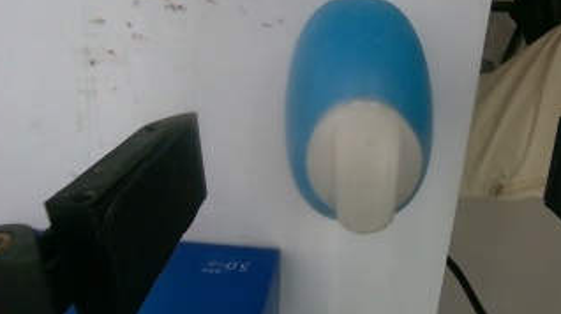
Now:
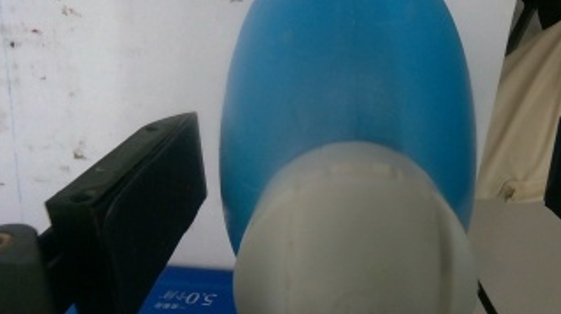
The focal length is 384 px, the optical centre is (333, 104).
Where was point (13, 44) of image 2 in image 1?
[93, 63]
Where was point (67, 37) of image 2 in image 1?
[135, 56]
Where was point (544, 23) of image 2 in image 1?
[528, 40]
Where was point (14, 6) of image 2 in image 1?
[96, 32]
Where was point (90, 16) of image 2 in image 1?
[154, 40]
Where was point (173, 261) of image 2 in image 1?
[213, 240]
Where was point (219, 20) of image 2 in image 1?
[254, 41]
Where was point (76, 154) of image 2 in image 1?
hidden
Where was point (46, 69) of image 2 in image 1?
[117, 82]
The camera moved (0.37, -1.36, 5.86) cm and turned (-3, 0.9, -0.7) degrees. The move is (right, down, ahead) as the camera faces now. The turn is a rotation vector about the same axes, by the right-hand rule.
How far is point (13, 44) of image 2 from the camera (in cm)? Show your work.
In image 1: (93, 63)
Lens distortion: small
With the camera's turn undone = (93, 63) rotated by (3, -0.9, 0.7) degrees = (83, 39)
Parallax in x = 83 − 13 = 70 px
Pixels from centre = 83 − 333 = -250 px
Depth = (focal length × move right − pixels from centre × move ahead) ÷ parallax = (384 × 0.37 − (-250) × 5.86) ÷ 70 = (142.08 − (-1465)) ÷ 70 = 1607.08 ÷ 70 = 23.0 cm
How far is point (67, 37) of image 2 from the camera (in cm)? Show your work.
In image 1: (135, 56)
Lens distortion: small
With the camera's turn undone = (135, 56) rotated by (3, -0.9, 0.7) degrees = (126, 32)
Parallax in x = 126 − 67 = 59 px
Pixels from centre = 126 − 333 = -207 px
Depth = (focal length × move right − pixels from centre × move ahead) ÷ parallax = (384 × 0.37 − (-207) × 5.86) ÷ 59 = (142.08 − (-1213.02)) ÷ 59 = 1355.1 ÷ 59 = 23.0 cm
